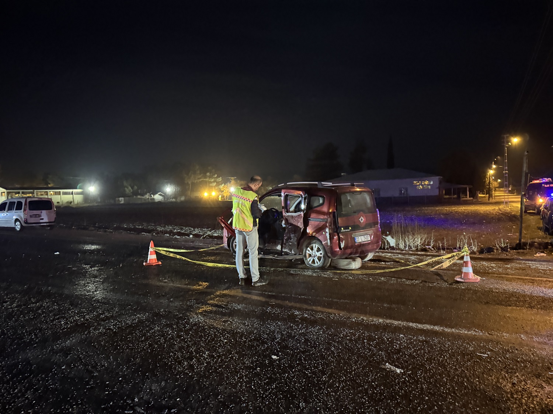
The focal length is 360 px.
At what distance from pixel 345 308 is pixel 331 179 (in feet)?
227

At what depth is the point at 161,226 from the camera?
61.8 ft

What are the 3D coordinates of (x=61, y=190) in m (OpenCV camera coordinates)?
(-45.10, -3.48, 75.19)

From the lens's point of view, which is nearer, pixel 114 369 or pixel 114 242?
pixel 114 369

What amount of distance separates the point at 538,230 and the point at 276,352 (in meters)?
15.1

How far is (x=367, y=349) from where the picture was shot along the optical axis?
3.88 meters

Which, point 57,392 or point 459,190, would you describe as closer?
point 57,392

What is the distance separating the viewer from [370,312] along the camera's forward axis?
16.6ft

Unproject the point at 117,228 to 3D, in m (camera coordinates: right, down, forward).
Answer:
(-8.40, 1.13, 18.86)

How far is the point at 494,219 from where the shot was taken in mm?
19438

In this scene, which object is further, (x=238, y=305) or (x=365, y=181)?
(x=365, y=181)

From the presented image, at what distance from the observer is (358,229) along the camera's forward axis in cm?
762

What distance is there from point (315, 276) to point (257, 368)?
3885 mm

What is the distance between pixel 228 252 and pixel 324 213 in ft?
13.3

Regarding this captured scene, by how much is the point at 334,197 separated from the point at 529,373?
4576 millimetres

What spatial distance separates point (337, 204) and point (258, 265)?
246 cm

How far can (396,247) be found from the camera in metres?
11.1

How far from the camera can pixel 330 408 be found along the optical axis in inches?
112

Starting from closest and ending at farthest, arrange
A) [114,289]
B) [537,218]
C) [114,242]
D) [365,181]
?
[114,289] → [114,242] → [537,218] → [365,181]

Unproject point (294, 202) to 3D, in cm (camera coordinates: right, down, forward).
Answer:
(40, -9, 804)

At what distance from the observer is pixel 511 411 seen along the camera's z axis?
277cm

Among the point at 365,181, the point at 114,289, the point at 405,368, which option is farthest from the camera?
the point at 365,181

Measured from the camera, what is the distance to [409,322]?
4.62 m
